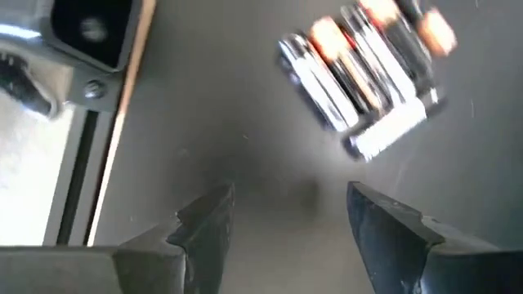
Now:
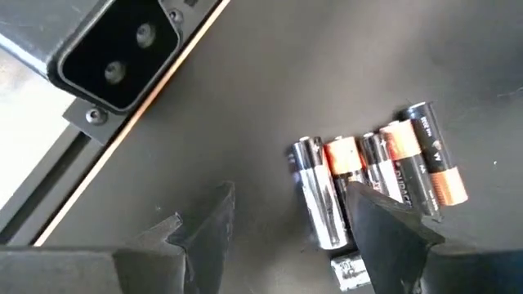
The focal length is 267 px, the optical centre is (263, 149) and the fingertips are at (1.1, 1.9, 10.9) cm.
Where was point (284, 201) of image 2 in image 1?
[296, 116]
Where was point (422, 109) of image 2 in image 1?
out of view
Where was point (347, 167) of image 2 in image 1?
[337, 49]
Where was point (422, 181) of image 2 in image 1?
[412, 41]
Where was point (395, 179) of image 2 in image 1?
[386, 45]
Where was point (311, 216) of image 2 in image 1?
[321, 108]
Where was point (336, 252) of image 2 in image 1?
[350, 132]
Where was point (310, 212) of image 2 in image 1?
[319, 105]
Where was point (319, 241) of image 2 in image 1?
[333, 127]
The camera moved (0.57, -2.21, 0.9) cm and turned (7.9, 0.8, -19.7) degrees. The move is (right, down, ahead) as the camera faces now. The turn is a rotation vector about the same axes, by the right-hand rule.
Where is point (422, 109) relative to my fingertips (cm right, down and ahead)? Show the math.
In image 1: out of view, so can't triangulate
Depth ≈ 12.4 cm
Right of the camera = (x - centre x) × depth / focal length = (422 - 263) × 12.4 / 267 = 7.4 cm
Down from the camera = (y - centre y) × depth / focal length = (109 - 149) × 12.4 / 267 = -1.9 cm
Offset = (right, down, depth) - fingertips = (7.4, -1.9, 12.4) - (1.1, 1.9, 10.9) = (6.3, -3.8, 1.5) cm
Would closing now pinch that exact spot? no
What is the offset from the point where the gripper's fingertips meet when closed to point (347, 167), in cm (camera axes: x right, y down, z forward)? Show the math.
In image 1: (337, 49)
Lens distortion: small
With the camera's turn undone = (337, 49) rotated by (-7.9, -0.8, 19.7) degrees = (353, 117)
Shift in y = 117 - 167 = -50 px
Pixels from centre = 117 - 149 = -32 px
Depth = (focal length × move down - pixels from centre × move ahead) / shift = (267 × (-2.21) - (-32) × 0.9) / (-50) = (-590.07 - (-28.8)) / (-50) = -561.27 / (-50) = 11.2 cm
Right of the camera = (x - centre x) × depth / focal length = (347 - 263) × 11.2 / 267 = 3.5 cm
Down from the camera = (y - centre y) × depth / focal length = (167 - 149) × 11.2 / 267 = 0.8 cm
Offset = (right, down, depth) - fingertips = (3.5, 0.8, 11.2) - (1.1, 1.9, 10.9) = (2.4, -1.1, 0.3) cm
Would closing now pinch that exact spot? maybe
